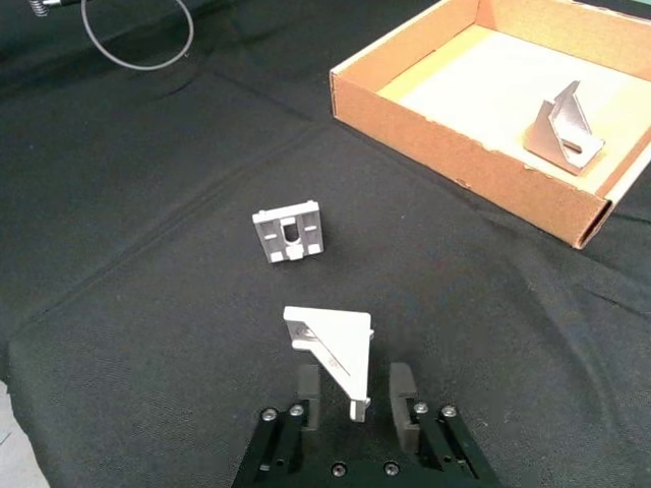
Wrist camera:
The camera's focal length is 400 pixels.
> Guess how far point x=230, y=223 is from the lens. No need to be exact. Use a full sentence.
Point x=230, y=223 sits 10 inches from the camera.
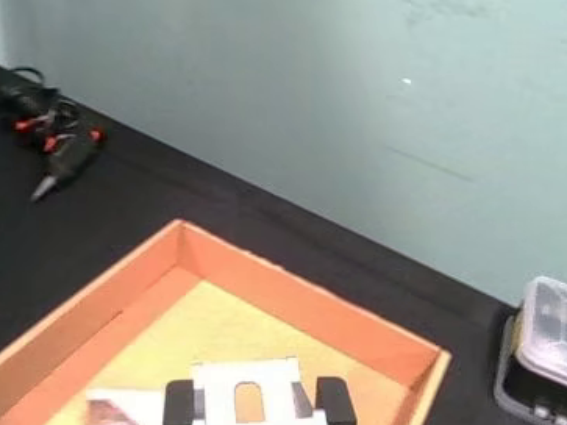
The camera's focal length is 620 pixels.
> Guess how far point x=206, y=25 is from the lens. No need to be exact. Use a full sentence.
Point x=206, y=25 sits 33 inches from the camera.
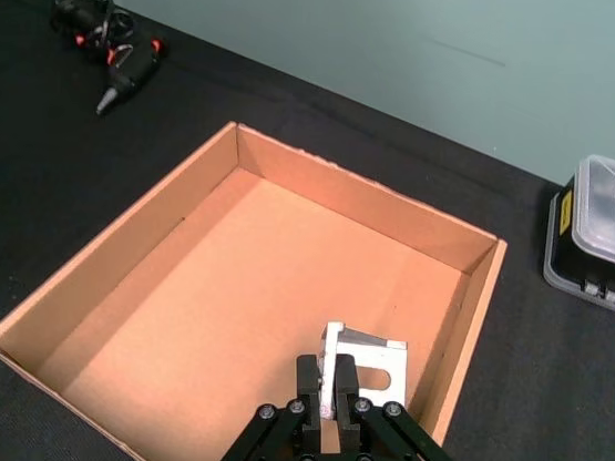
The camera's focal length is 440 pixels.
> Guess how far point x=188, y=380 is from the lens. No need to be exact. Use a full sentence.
Point x=188, y=380 sits 9 inches from the camera.
